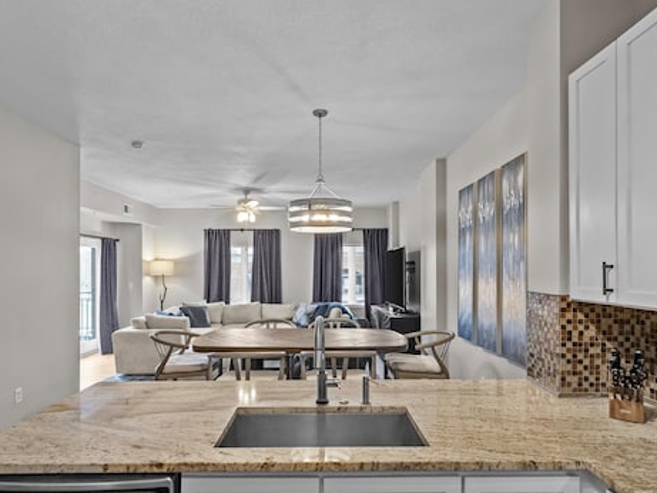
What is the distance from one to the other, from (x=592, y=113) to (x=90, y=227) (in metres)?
7.51

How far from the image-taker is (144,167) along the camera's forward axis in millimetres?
5753

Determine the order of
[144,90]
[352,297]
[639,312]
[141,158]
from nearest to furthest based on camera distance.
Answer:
1. [639,312]
2. [144,90]
3. [141,158]
4. [352,297]

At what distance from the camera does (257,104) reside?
365 centimetres

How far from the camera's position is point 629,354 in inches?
81.5

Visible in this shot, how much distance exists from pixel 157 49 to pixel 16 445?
2.08m

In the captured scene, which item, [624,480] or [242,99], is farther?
[242,99]

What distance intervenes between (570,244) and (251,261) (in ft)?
25.2

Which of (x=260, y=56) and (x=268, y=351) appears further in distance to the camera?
(x=268, y=351)

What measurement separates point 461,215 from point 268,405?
3313 millimetres

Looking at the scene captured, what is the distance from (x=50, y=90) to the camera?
3.37m

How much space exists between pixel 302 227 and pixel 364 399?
217 cm

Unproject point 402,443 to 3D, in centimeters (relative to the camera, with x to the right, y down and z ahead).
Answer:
(28, 75, 186)

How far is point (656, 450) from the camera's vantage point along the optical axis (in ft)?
4.77

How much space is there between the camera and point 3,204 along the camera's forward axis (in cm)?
373

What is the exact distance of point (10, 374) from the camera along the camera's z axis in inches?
148

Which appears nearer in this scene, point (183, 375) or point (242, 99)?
point (242, 99)

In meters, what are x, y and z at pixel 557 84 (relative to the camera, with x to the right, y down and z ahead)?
(0.97, -0.68, 2.16)

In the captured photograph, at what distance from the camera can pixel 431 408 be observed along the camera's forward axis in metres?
1.90

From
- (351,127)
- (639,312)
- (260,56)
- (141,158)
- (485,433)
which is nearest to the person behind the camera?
(485,433)

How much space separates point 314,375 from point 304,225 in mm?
1259

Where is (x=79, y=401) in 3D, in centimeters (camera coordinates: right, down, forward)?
(-103, 64, 204)

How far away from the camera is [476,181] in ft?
14.1
